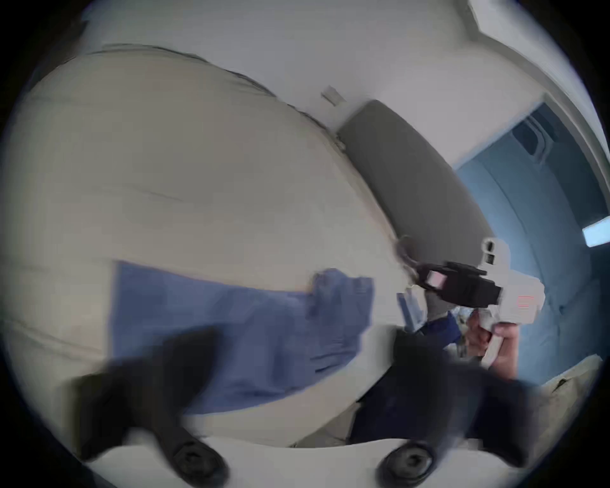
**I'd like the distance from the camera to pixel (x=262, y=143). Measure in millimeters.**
466

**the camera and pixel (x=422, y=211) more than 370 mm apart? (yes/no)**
Yes

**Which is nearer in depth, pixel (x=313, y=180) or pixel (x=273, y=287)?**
pixel (x=273, y=287)

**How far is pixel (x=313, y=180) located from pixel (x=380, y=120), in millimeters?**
1009

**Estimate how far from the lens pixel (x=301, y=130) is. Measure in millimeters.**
816

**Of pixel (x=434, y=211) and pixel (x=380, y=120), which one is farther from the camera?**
pixel (x=380, y=120)

